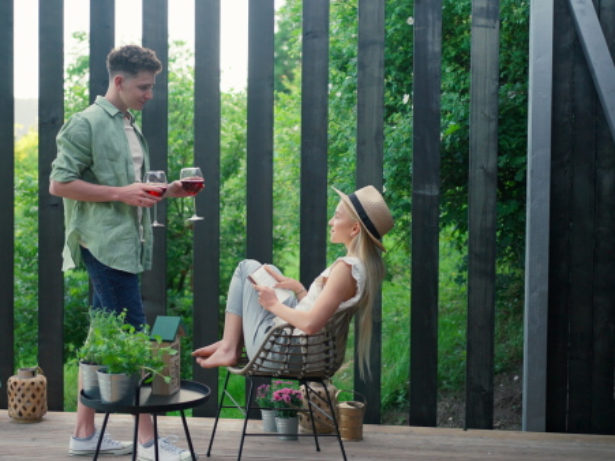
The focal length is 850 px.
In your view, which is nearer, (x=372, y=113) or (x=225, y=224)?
(x=372, y=113)

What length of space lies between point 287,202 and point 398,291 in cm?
116

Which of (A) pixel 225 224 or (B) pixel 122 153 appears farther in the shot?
(A) pixel 225 224

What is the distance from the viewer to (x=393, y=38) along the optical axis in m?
4.79

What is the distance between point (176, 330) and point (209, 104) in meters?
1.19

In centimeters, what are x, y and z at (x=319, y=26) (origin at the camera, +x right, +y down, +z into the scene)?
(5, -88, 368)

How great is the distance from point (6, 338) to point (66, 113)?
7.61 ft

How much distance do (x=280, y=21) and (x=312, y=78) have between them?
524 centimetres

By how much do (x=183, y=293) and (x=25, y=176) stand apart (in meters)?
1.33

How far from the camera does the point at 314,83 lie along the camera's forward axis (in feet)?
12.1

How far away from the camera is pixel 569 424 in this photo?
373cm

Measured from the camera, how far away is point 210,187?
12.3ft

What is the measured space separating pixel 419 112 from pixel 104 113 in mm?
1342

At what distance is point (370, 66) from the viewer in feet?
12.0

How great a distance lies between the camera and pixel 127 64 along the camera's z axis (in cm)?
310

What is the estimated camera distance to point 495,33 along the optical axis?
12.0 ft

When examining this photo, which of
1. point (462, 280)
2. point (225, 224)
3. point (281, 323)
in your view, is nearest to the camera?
point (281, 323)

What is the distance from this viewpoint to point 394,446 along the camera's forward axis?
346 cm

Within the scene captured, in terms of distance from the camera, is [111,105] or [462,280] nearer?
[111,105]

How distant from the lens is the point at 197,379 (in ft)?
12.5

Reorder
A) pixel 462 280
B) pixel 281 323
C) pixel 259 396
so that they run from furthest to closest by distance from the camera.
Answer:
1. pixel 462 280
2. pixel 259 396
3. pixel 281 323

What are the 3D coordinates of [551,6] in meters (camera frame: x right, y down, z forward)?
(1.01, -0.93, 3.57)

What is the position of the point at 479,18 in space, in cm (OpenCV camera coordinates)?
(73, -90, 365)
